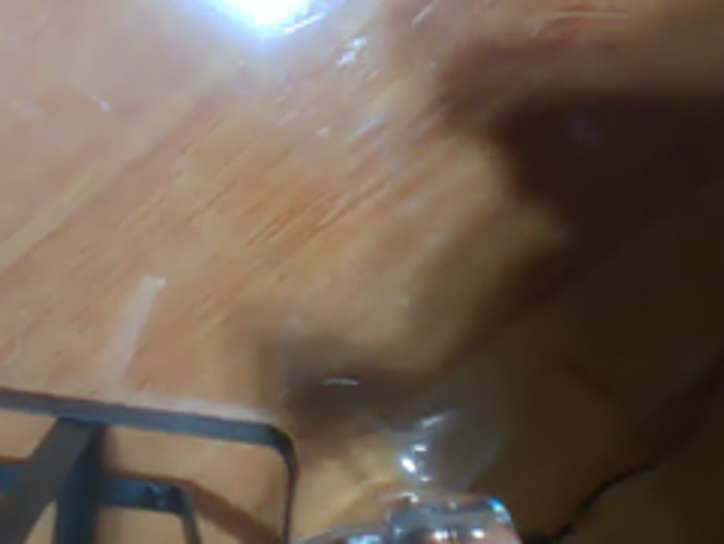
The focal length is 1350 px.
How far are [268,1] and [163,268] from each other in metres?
0.080

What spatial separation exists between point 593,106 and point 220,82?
10.0 centimetres

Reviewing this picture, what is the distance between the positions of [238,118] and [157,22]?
34 mm

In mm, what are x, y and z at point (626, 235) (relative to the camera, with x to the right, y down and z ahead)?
(71, -10, 377)

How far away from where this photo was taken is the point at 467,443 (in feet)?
1.276

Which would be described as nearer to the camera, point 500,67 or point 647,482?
point 500,67

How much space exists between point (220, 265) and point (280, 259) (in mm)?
17

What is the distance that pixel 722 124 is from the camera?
0.370 m

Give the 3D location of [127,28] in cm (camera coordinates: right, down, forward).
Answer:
(-6.4, -6.7, 36.6)

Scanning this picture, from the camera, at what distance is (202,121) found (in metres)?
0.371

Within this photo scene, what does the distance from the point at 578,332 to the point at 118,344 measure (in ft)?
0.421

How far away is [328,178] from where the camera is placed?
1.226ft

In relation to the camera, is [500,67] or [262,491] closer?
[500,67]

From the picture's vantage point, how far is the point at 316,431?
1.274 feet

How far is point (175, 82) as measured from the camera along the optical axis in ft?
1.209

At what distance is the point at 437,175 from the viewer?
1.224 feet

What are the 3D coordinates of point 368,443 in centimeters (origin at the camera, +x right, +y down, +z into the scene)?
(0.2, 4.9, 38.9)

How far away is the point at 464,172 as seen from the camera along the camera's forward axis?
1.224 feet

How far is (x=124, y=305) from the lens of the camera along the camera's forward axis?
1.250ft
